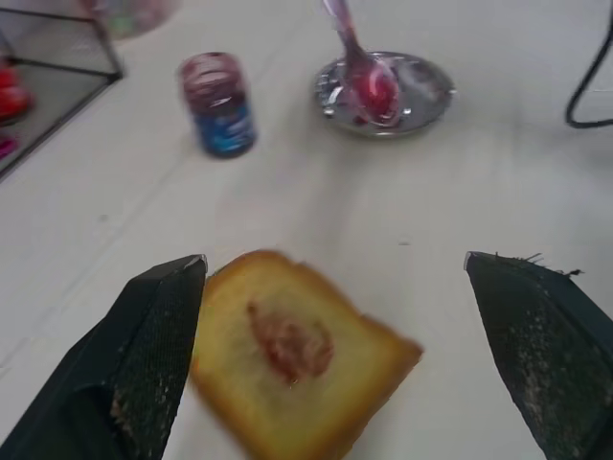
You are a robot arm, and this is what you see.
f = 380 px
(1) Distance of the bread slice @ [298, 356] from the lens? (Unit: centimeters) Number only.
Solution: 22.3
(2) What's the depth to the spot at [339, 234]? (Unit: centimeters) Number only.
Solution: 29.9
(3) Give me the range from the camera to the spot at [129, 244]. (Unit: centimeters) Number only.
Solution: 30.9
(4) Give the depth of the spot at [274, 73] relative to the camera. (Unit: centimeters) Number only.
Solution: 44.2
